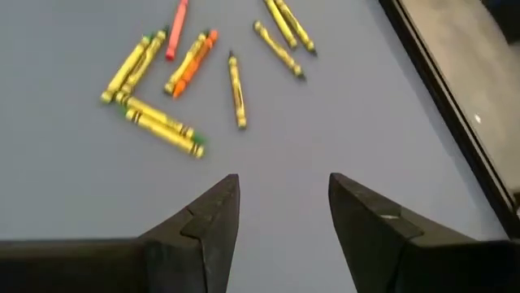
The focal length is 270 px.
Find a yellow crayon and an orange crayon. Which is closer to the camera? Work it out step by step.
Yellow crayon: pixel (143, 120), depth ≈ 24.4 cm
Orange crayon: pixel (212, 37), depth ≈ 29.2 cm
Depths: 24.4 < 29.2
Answer: yellow crayon
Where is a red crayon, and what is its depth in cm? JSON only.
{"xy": [177, 24], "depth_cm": 28.4}
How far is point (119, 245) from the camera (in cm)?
3.7
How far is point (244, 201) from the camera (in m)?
0.256
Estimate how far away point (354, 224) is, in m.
0.084
